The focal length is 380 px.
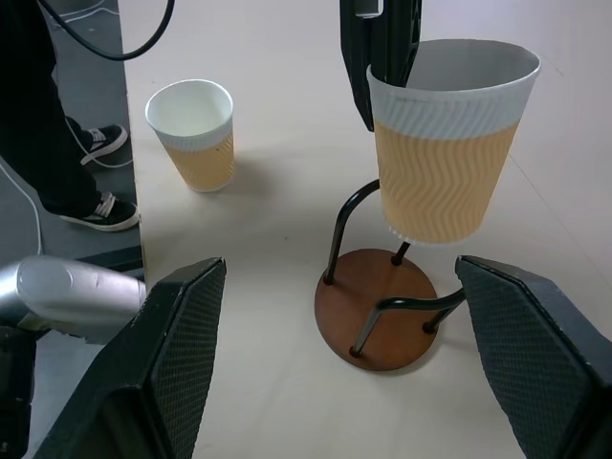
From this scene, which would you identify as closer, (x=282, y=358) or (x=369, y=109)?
(x=369, y=109)

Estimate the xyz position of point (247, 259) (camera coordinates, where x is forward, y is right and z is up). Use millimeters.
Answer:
(342, -49, -27)

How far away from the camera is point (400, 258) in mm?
325

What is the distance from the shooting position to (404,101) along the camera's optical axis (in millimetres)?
154

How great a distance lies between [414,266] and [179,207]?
22.9 cm

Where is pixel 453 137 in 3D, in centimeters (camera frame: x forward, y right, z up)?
(15.9, 6.4, 3.9)

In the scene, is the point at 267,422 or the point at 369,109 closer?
the point at 369,109

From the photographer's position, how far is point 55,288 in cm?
39.0

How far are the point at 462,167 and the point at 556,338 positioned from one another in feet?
0.39

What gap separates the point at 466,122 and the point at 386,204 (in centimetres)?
7.2

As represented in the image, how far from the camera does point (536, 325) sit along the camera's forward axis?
69 mm

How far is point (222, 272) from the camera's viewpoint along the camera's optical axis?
10.0 cm

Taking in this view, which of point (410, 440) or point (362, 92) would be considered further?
point (410, 440)

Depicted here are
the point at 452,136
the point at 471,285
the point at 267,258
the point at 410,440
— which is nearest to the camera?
the point at 471,285

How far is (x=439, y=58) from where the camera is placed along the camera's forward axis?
193 millimetres

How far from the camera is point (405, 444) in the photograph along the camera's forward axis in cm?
26.7

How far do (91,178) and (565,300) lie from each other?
1.36 meters

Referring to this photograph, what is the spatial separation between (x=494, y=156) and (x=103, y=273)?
1.403ft

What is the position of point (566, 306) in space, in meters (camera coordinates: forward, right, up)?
(0.070, 0.050, -0.014)

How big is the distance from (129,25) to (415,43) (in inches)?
19.63

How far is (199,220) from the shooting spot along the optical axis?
36.4 centimetres

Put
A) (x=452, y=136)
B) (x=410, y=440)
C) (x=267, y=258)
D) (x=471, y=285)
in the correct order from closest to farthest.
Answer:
(x=471, y=285) → (x=452, y=136) → (x=410, y=440) → (x=267, y=258)

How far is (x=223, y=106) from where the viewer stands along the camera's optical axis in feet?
1.11
